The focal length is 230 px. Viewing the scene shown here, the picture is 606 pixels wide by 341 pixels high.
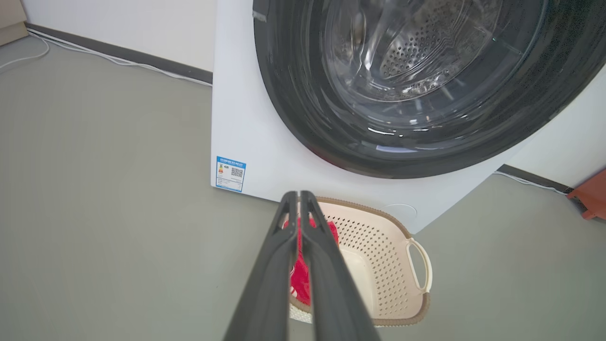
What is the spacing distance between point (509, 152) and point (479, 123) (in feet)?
0.476

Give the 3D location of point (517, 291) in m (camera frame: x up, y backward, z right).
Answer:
(-0.398, -0.662, 0.664)

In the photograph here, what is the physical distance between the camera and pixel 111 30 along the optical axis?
31.10 inches

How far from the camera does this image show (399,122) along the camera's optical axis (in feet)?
1.455

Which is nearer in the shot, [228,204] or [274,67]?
[274,67]

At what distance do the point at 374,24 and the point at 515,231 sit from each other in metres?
0.983

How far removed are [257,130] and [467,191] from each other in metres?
0.510

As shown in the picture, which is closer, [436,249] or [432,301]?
[432,301]

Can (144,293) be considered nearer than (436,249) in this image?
Yes

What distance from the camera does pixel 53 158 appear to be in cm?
56.0

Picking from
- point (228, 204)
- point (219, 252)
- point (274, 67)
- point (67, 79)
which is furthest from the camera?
point (67, 79)

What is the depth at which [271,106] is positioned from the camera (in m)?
0.430

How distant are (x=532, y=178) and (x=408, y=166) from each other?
1112mm

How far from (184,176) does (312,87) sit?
17.65 inches

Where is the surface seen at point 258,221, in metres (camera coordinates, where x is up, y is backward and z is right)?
(-0.155, -0.599, -0.110)

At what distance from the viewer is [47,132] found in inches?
23.79

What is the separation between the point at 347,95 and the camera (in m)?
0.420

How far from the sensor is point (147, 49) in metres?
0.833

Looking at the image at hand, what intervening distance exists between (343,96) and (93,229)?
594mm

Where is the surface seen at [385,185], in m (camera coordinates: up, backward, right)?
(-0.056, -0.552, 0.204)

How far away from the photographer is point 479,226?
812 millimetres

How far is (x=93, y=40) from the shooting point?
2.705 feet

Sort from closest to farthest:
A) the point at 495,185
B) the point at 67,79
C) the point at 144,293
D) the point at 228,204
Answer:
the point at 144,293 → the point at 228,204 → the point at 67,79 → the point at 495,185
